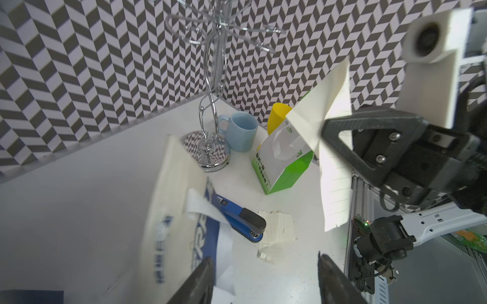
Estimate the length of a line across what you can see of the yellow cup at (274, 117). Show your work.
Actual size ≈ 8.7 cm
Edge pixels: (267, 128), (284, 104)
Apparent size = √((284 − 267)² + (128 − 104)²) = 29 px
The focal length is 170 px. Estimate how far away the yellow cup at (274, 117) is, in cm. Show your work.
Distance = focal length × actual size / apparent size = 170 × 8.7 / 29 = 51.0 cm
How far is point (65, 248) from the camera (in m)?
0.301
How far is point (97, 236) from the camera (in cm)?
32.5
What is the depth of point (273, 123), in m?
0.513
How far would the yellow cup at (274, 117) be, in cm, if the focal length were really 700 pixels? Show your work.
Distance = focal length × actual size / apparent size = 700 × 8.7 / 29 = 210.0 cm
